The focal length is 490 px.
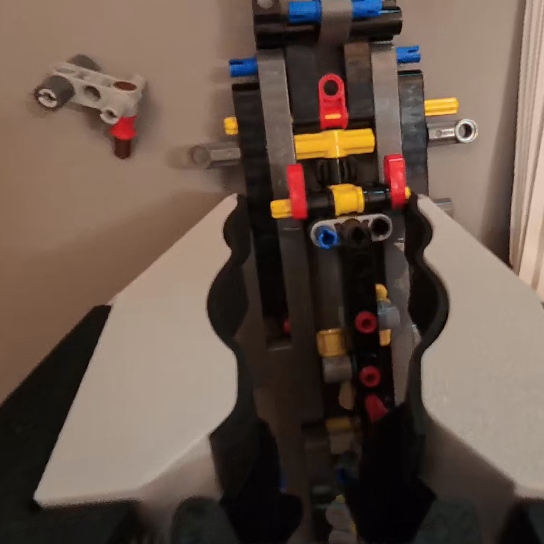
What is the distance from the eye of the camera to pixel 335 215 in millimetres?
137

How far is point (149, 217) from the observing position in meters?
0.167

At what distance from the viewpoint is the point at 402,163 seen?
0.131 metres

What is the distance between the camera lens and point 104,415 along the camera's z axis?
0.077 meters

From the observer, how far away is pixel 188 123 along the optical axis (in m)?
0.159

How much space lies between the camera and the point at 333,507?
6.01 inches

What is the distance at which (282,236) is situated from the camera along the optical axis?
15.0 cm

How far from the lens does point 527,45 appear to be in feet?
0.474

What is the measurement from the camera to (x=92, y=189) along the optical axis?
166 mm
